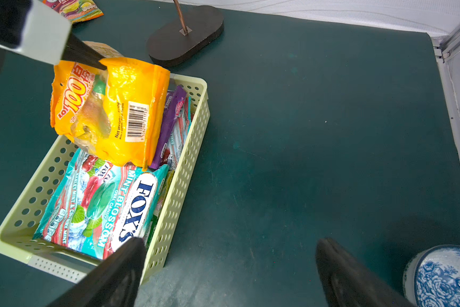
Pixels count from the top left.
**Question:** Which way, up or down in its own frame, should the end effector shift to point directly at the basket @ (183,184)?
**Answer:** Down

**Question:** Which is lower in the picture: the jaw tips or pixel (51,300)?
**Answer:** Pixel (51,300)

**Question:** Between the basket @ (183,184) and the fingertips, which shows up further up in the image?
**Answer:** The basket @ (183,184)

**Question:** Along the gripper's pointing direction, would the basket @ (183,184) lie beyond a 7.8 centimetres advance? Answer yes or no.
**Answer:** Yes

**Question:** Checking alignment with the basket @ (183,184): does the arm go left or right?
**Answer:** Left

